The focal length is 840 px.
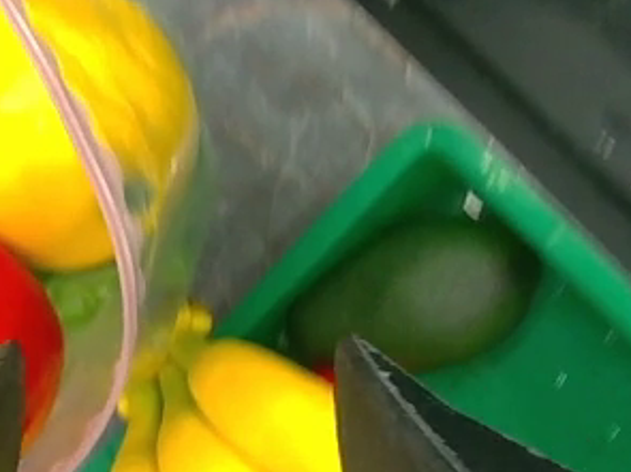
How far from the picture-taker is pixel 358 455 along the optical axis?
5.06 inches

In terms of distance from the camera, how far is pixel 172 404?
1.034 ft

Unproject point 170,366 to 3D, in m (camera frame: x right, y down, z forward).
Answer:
(-0.058, 0.052, 0.329)

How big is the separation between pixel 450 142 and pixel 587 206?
0.080 meters

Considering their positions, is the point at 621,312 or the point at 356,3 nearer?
the point at 621,312

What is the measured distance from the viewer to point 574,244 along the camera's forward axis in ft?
0.972

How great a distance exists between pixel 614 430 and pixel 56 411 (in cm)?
23.5

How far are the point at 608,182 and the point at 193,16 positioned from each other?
0.205 m

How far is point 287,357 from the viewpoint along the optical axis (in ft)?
1.129

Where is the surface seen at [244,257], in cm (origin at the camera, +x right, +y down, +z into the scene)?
(-3.5, 1.0, 40.3)

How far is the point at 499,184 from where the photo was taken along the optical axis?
0.992 ft

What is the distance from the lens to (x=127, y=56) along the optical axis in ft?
0.625

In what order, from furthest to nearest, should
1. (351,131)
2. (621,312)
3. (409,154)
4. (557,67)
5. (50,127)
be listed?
(351,131) > (557,67) > (409,154) > (621,312) > (50,127)

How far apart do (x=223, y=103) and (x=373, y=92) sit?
0.074 m

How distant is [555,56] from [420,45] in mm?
58

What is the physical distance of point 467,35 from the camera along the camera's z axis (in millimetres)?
369

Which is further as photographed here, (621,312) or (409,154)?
(409,154)

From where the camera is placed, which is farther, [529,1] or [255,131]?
[255,131]

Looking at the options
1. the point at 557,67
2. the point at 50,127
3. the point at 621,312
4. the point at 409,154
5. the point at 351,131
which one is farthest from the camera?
the point at 351,131

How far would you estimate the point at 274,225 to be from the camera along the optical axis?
0.397 meters

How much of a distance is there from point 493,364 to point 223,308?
0.128 m

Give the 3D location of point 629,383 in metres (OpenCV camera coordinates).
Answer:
(0.120, 0.057, 0.342)

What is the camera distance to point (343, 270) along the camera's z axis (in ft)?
1.089
